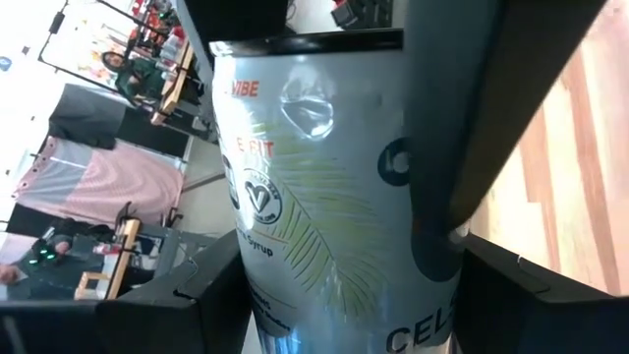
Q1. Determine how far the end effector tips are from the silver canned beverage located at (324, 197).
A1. Approximately 5.2 cm

